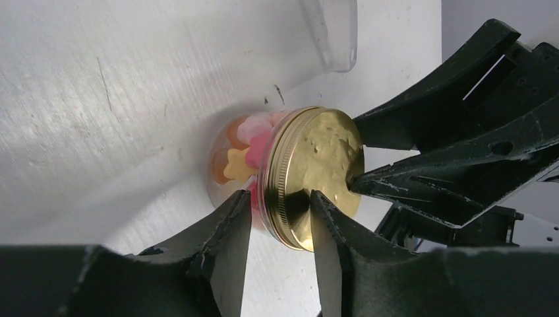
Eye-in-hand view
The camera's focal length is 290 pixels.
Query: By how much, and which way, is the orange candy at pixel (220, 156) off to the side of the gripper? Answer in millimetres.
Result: 37 millimetres to the left
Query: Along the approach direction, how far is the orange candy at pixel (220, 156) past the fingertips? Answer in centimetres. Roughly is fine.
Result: 3 centimetres
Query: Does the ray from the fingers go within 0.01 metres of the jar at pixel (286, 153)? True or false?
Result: false
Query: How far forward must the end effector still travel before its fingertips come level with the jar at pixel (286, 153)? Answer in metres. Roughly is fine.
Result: 0.01 metres
